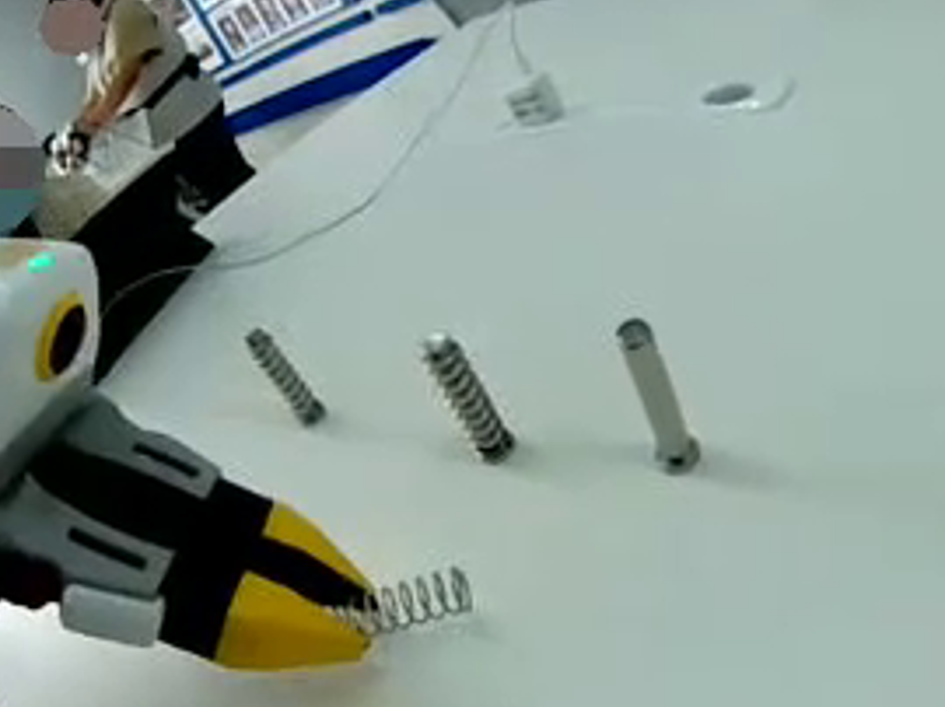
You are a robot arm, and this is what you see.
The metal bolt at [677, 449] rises 2.2 inches from the table.
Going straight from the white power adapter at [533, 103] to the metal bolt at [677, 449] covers 16.1 inches.
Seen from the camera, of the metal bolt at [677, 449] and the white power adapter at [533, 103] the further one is the white power adapter.
